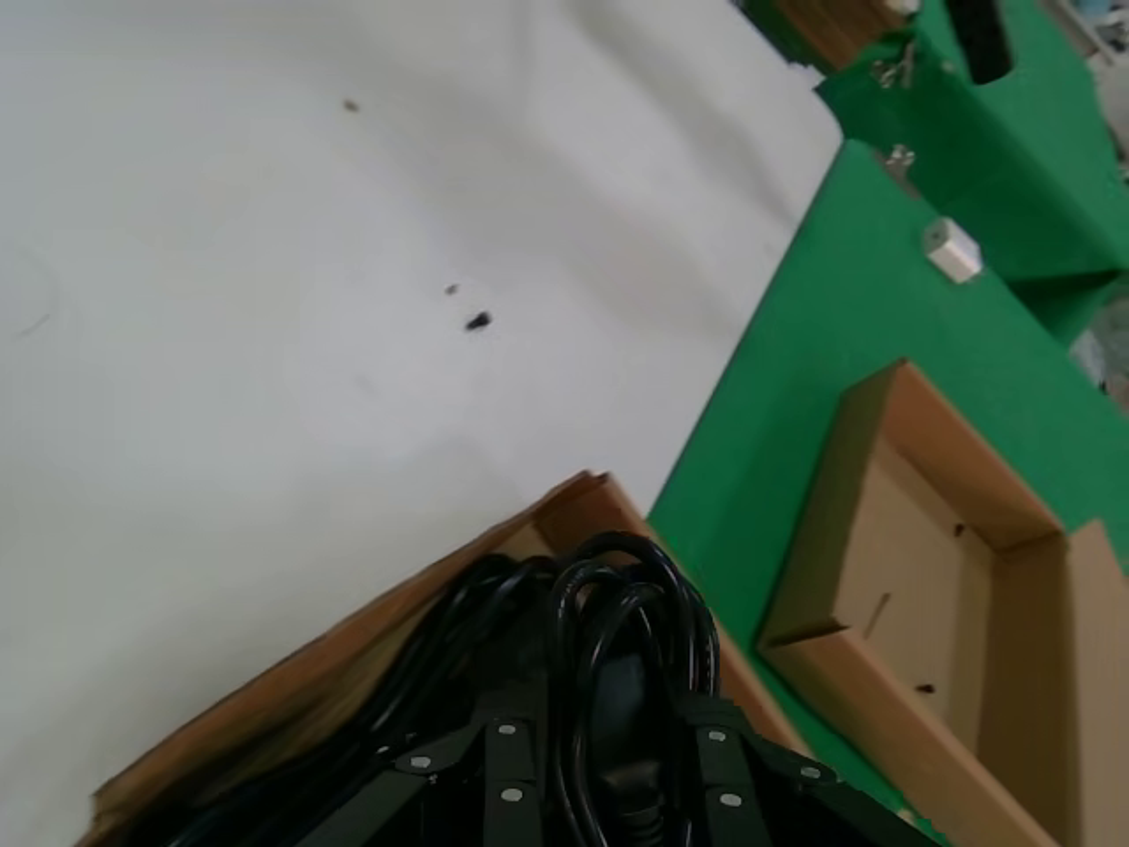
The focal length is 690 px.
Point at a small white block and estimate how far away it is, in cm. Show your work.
Pixel: (949, 247)
Edges: (928, 226), (976, 274)
Apparent span = sqrt((976 - 928)^2 + (274 - 226)^2) = 68 px
Physical span: about 6.9 cm
Distance from the camera = focal length * physical span / apparent span = 690 * 6.9 / 68 = 70.0 cm
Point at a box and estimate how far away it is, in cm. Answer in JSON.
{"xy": [942, 625], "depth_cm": 44.2}
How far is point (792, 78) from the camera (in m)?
0.73
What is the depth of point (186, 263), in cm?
27.3
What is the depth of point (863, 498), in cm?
37.1
